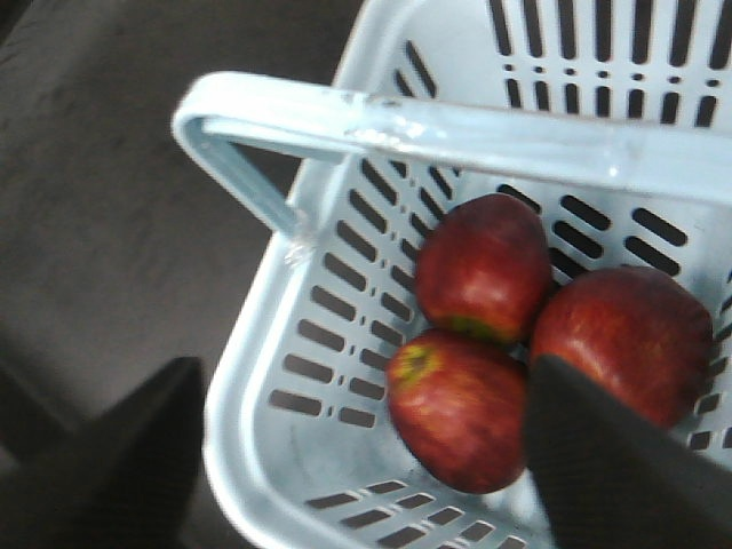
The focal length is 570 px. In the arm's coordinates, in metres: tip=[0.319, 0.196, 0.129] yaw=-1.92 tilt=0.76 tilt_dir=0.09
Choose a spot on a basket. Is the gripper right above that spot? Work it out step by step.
Basket: at (578, 143)
Spot straight below the gripper: (478, 423)
Offset right in the picture ≈ 0.047 m
Offset up in the picture ≈ 0.048 m
Picture right, in the arm's axes = (cos(yaw), sin(yaw)) = (cos(-1.92), sin(-1.92)) = (-0.342, -0.940)
Picture up, in the arm's axes = (-sin(yaw), cos(yaw)) = (0.940, -0.342)
Move = offset right × picture right + offset up × picture up = 0.047 × (-0.342, -0.940) + 0.048 × (0.940, -0.342) = (0.029, -0.061) m
New position = tip + move = (0.319, 0.196) + (0.029, -0.061) = (0.348, 0.135) m
Length of the move = √(0.029² + (-0.061)²) = 0.068 m
Lined up (within 0.02 m)? 0.068 ≥ 0.02, so no
